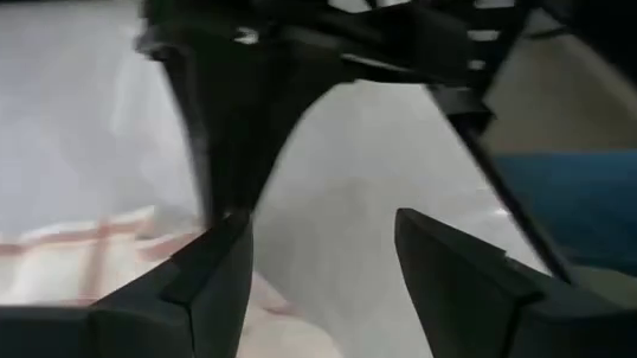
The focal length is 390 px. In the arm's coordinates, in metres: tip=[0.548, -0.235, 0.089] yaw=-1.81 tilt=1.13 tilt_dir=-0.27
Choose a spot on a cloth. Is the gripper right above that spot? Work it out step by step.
Cloth: at (58, 264)
Going straight down, the gripper lands at: (303, 338)
Error right in the picture ≈ -0.116 m
Error up in the picture ≈ 0.030 m
Picture right, in the arm's axes = (cos(yaw), sin(yaw)) = (cos(-1.81), sin(-1.81)) = (-0.237, -0.972)
Picture up, in the arm's axes = (-sin(yaw), cos(yaw)) = (0.972, -0.237)
Move = error right × picture right + error up × picture up = -0.116 × (-0.237, -0.972) + 0.030 × (0.972, -0.237) = (0.057, 0.106) m
New position = tip + move = (0.548, -0.235) + (0.057, 0.106) = (0.605, -0.129) m
Length of the move = √(0.057² + 0.106²) = 0.120 m
Lined up (within 0.02 m)? 0.120 ≥ 0.02, so no
